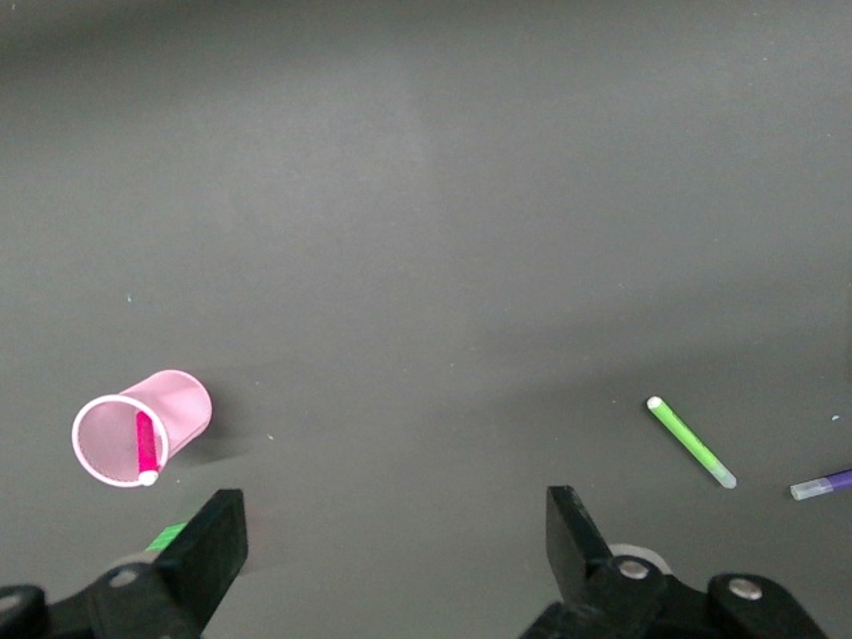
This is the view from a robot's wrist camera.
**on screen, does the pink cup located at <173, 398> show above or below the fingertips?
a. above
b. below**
a. above

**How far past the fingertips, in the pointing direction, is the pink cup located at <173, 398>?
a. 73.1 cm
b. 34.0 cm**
b. 34.0 cm

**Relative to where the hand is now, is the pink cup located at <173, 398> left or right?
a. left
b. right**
a. left

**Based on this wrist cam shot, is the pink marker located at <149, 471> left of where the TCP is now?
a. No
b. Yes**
b. Yes

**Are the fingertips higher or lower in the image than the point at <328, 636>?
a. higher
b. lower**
a. higher

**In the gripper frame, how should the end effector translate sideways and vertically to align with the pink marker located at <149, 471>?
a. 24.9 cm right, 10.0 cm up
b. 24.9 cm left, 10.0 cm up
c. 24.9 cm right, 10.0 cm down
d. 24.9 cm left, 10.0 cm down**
d. 24.9 cm left, 10.0 cm down

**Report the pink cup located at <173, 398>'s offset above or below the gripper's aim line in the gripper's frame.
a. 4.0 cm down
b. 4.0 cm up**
a. 4.0 cm down

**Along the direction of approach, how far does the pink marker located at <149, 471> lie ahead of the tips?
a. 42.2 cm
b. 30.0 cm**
b. 30.0 cm

